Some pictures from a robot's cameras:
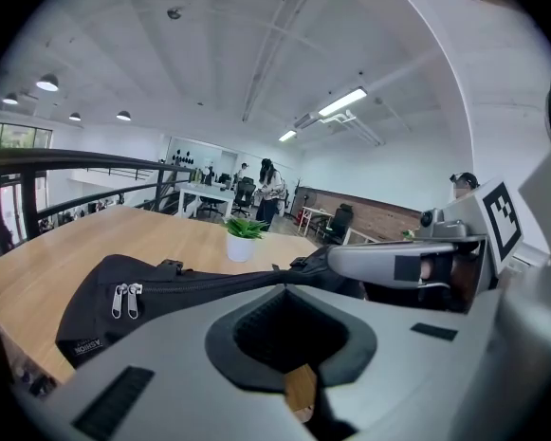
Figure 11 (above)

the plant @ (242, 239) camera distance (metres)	0.4
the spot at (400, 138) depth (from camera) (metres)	2.2
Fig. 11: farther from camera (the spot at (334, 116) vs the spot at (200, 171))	spot at (200, 171)
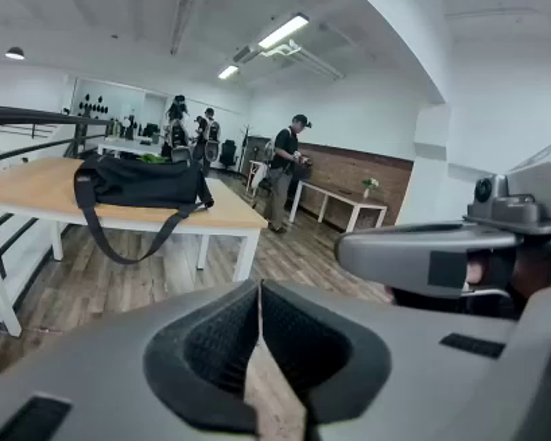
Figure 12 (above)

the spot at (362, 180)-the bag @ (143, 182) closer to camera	bag @ (143, 182)
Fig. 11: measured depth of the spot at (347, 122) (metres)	2.4
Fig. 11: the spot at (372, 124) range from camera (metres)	2.6
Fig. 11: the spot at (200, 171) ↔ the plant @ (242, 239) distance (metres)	3.1
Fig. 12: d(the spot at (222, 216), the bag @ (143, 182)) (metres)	0.3
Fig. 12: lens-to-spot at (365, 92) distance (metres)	2.8
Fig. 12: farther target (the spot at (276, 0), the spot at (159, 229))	spot at (276, 0)
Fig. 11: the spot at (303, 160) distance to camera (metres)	5.4
